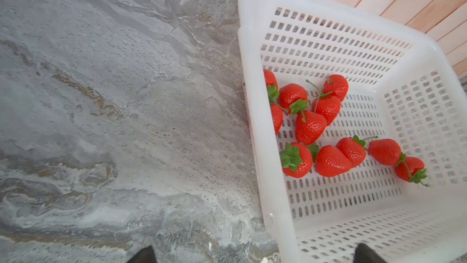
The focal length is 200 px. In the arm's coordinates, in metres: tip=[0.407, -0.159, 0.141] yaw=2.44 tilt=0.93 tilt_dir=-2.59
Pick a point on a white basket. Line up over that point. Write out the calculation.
White basket: pixel (304, 36)
Where the gripper would land: (205, 241)
Gap right in the image ≈ 0.086 m
Gap up in the image ≈ 0.207 m
Image right, in the arm's axes = (cos(yaw), sin(yaw)) = (cos(2.44), sin(2.44)) = (-0.764, 0.645)
Image up, in the arm's axes = (-sin(yaw), cos(yaw)) = (-0.645, -0.764)
Move = gap right × image right + gap up × image up = 0.086 × (-0.764, 0.645) + 0.207 × (-0.645, -0.764) = (-0.199, -0.103) m
Goal = tip + move = (0.407, -0.159) + (-0.199, -0.103) = (0.208, -0.262) m
Distance to move = √((-0.199)² + (-0.103)²) = 0.224 m
Lined up already (within 0.02 m)? 0.224 ≥ 0.02, so no
